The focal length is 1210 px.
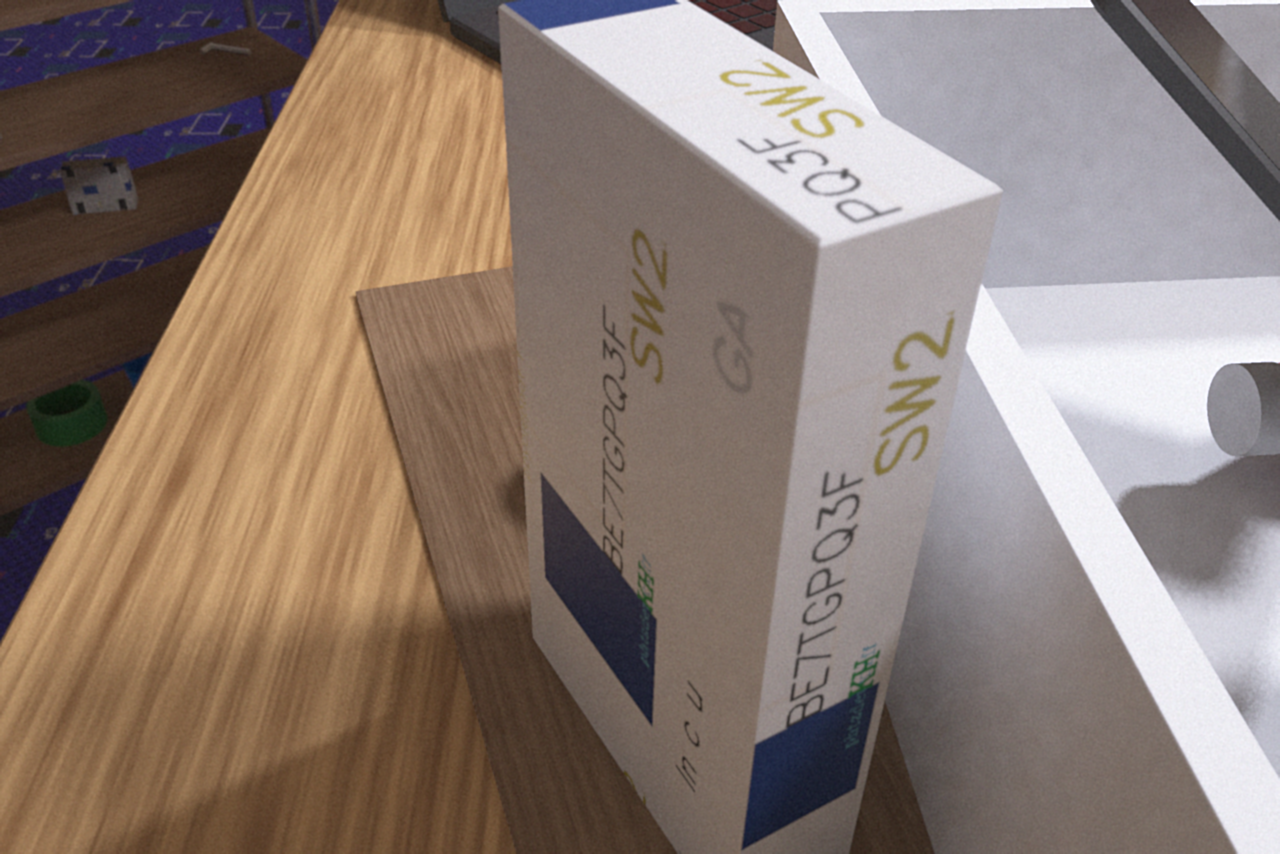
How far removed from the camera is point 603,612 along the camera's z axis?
291 millimetres

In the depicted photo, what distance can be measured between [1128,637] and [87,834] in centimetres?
25.2

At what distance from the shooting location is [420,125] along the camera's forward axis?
2.035 feet

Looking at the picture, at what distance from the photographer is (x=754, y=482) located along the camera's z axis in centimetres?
20.4

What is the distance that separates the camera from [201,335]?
47.2 centimetres

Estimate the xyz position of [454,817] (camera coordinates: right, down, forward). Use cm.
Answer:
(-4.7, 10.0, 30.8)

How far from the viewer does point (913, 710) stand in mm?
312

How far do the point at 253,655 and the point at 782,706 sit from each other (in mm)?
180

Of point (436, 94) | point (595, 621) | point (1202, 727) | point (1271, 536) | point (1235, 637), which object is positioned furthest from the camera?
point (436, 94)

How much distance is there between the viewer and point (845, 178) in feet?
0.593

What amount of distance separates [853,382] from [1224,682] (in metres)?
0.217

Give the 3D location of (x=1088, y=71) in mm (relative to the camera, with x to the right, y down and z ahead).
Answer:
(165, -131, 443)

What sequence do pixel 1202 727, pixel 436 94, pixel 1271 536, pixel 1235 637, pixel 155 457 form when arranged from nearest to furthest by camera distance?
pixel 1202 727 → pixel 1235 637 → pixel 1271 536 → pixel 155 457 → pixel 436 94

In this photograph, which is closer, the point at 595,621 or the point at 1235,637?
the point at 595,621

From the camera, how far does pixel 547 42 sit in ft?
0.726

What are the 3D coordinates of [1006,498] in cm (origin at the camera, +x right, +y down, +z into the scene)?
(7.4, 1.4, 24.4)

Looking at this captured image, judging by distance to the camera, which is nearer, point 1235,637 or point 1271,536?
point 1235,637

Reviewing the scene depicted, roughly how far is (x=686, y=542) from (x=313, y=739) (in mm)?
146

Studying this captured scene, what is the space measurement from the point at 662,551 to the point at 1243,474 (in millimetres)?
259

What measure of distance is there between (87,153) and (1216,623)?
2.570 meters

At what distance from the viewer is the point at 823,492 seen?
201mm

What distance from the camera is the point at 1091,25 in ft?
1.416

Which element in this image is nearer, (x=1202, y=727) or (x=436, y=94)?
(x=1202, y=727)
